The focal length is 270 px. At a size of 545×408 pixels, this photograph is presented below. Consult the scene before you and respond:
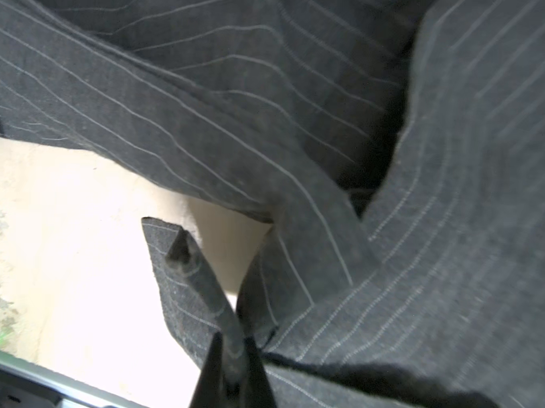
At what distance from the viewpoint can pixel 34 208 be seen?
0.183 metres

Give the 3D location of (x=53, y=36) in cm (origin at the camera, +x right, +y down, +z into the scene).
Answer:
(-11.3, -8.2, 12.1)

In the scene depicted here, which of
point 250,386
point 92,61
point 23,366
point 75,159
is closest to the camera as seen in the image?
point 250,386

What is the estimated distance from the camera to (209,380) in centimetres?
7.1

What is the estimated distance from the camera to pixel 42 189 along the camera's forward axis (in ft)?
0.586

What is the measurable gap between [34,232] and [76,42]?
0.498 ft

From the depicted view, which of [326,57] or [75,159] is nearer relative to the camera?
[326,57]

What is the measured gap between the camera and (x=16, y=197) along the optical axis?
181mm

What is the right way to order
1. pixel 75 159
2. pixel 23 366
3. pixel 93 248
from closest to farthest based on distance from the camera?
pixel 75 159 < pixel 93 248 < pixel 23 366

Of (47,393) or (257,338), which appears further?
(47,393)

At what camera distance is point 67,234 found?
19.0 cm

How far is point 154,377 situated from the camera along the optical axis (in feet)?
0.764

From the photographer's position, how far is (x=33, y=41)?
0.402 ft

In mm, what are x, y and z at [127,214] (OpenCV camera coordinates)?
(-107, 7, 184)

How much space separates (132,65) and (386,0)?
121 mm

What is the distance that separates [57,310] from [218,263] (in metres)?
0.157

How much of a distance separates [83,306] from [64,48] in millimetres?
189

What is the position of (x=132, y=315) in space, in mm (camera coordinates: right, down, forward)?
(-117, 87, 212)

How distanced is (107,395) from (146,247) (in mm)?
162

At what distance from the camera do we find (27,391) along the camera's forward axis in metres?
0.241

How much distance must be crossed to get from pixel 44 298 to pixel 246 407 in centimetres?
24.4

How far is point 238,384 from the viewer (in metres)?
0.073

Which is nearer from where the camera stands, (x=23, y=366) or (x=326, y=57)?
(x=326, y=57)
